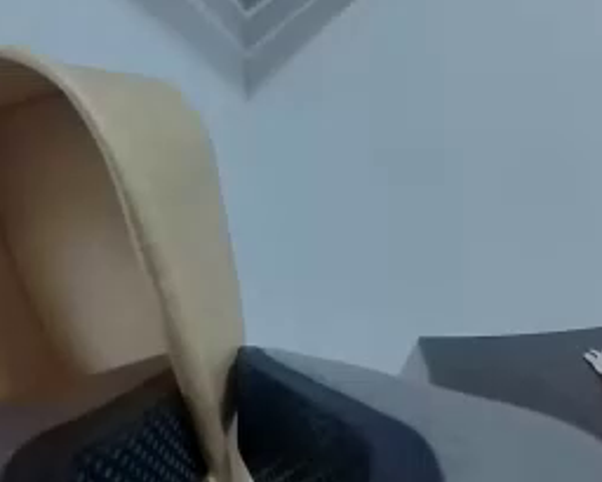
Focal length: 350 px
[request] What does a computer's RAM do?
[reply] RAM temporarily holds the data and programs the computer is currently using.
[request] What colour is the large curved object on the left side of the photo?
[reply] It is beige.
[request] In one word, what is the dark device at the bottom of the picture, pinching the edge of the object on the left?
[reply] Gripper
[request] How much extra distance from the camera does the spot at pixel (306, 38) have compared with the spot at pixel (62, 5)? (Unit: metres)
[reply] 0.815
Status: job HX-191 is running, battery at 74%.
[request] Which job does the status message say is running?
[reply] The running job is HX-191.
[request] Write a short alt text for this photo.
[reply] A robot gripper holds the edge of a curved, hollow object in a room with pale walls.
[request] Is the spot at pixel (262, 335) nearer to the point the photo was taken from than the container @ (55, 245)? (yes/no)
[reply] no
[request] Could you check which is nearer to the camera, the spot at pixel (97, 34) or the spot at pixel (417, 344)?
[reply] spot at pixel (97, 34)
